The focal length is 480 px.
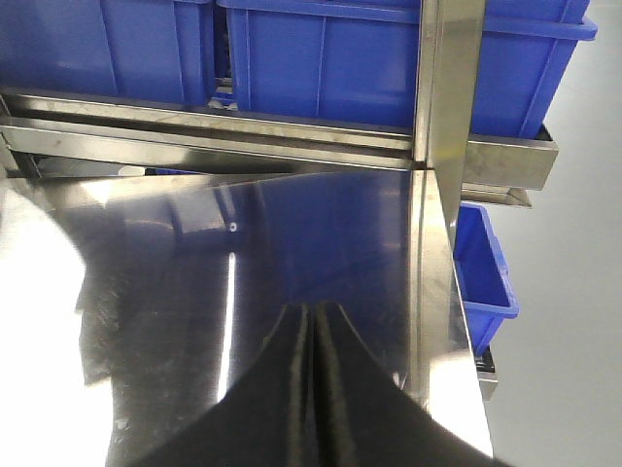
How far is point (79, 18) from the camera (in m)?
0.655

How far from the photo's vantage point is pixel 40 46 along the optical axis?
686 millimetres

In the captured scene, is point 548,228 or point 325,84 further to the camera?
point 548,228

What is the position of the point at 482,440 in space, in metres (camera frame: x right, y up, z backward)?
(0.123, -0.159, -0.347)

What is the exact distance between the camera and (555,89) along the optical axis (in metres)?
0.618

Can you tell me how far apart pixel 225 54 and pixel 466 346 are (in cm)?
53.4

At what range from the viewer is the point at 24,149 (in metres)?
0.687

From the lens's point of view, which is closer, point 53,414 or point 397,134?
point 53,414

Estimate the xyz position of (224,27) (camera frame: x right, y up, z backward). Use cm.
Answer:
(-12.2, 27.0, -68.8)

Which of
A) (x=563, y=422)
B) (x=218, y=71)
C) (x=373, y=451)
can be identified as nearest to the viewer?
(x=373, y=451)

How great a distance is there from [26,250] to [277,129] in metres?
0.339

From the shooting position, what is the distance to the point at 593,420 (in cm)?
112.7

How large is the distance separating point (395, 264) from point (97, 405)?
0.961 ft

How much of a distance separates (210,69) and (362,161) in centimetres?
26.2

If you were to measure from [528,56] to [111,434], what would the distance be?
0.611 m

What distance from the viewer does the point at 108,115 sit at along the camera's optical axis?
2.229 feet

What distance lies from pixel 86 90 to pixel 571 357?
4.164 feet

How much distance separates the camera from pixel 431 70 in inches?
21.39

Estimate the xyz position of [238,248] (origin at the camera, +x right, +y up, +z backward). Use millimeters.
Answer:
(-78, -34, -523)

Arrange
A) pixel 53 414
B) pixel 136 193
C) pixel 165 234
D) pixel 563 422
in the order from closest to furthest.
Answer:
pixel 53 414
pixel 165 234
pixel 136 193
pixel 563 422

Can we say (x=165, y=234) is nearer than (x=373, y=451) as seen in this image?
No

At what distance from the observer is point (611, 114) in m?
2.245

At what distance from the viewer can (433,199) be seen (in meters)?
0.569
